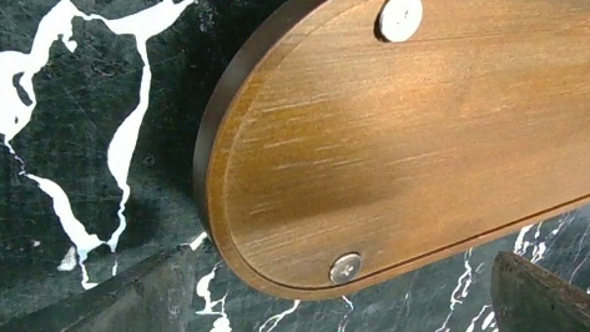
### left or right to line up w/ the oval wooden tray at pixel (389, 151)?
right

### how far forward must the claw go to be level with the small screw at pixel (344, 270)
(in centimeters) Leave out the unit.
1.1

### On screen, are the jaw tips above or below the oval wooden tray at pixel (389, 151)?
Below.

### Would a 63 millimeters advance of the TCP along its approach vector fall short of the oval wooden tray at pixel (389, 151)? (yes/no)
No.

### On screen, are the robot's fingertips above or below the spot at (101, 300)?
Above.

